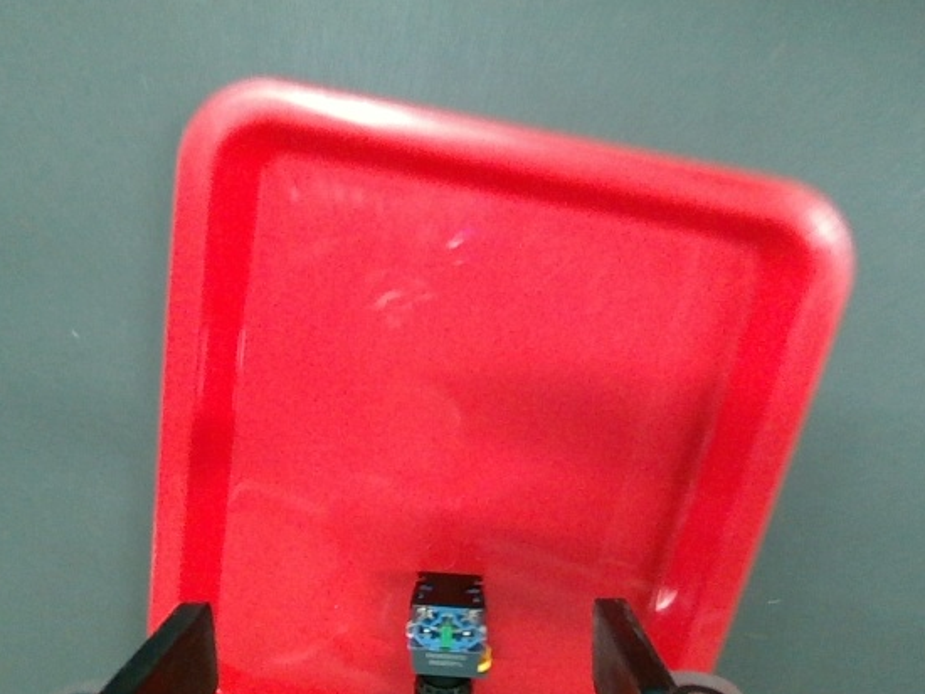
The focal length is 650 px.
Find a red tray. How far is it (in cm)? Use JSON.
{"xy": [518, 357], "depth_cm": 29.5}
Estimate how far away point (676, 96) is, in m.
0.263
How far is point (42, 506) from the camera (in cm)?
33.4
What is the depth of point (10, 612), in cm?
35.3
